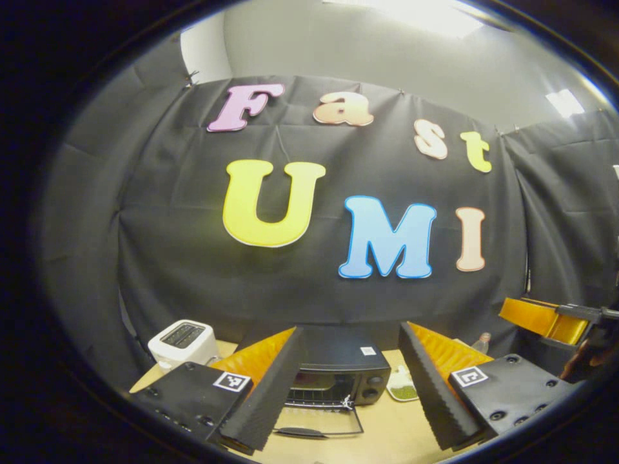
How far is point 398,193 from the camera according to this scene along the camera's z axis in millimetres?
711

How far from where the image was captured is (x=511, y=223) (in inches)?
26.81

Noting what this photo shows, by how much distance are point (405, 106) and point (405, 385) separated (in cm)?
129.7

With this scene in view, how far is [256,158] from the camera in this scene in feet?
2.339

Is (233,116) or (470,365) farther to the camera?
(233,116)

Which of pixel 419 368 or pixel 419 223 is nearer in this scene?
pixel 419 368

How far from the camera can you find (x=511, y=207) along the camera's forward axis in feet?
2.236

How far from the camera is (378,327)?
26.56 inches

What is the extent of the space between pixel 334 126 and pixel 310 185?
316mm

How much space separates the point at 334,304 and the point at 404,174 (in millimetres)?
619

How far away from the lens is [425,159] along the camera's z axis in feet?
2.375

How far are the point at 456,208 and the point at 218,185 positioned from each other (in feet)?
3.149

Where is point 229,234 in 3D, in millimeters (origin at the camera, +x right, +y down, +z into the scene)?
(-277, 8, 677)

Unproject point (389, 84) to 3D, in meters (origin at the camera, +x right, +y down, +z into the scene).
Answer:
(0.389, -0.948, 0.797)

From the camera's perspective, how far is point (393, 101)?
2.470 feet

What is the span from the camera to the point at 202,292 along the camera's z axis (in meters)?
0.672

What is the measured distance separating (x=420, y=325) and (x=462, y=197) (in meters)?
0.663

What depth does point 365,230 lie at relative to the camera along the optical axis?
0.685 metres

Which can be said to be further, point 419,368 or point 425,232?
point 425,232

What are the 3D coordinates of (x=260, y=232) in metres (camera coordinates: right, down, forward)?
(-0.167, 0.001, 0.682)

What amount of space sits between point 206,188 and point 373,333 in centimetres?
88.0
